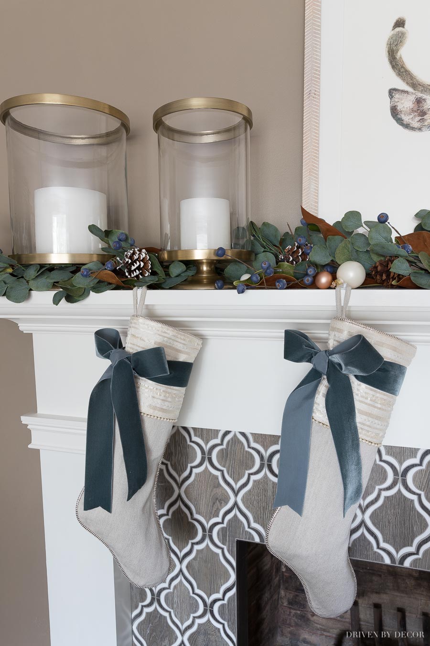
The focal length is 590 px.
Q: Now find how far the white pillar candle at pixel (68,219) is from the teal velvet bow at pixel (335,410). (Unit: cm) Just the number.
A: 53.4
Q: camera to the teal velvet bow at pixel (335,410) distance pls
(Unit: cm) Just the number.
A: 87.8
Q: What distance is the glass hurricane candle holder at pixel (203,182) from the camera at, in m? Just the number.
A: 0.986
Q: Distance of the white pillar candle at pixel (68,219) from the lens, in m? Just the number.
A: 0.998
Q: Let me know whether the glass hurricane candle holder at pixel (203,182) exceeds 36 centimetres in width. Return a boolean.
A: false
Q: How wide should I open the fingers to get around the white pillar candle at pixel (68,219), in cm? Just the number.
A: 11.6
